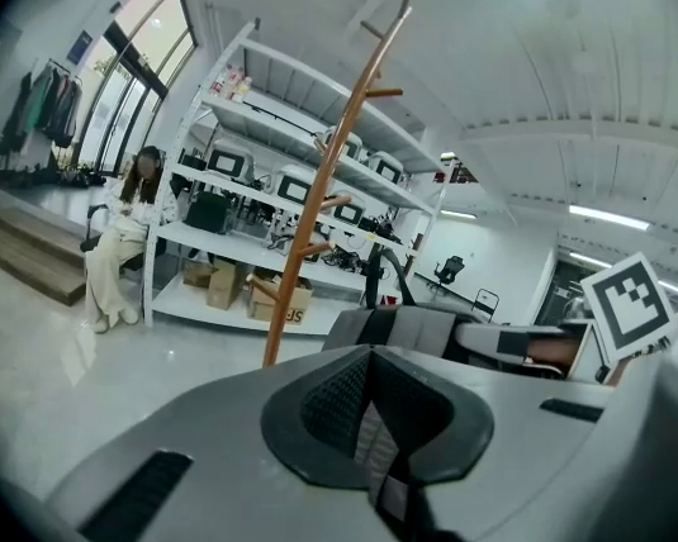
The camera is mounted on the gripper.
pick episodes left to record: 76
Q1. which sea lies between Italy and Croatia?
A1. The Adriatic Sea lies between Italy and Croatia.

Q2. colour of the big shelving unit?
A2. white

Q3. Is it the bag at (x=406, y=329) or the surface at (x=295, y=298) that's farther from the camera?
A3. The surface at (x=295, y=298).

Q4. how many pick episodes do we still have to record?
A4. 76 episodes

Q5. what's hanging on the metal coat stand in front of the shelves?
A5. nothing, and the stand looks wooden

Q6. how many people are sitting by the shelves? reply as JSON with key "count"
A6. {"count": 1}

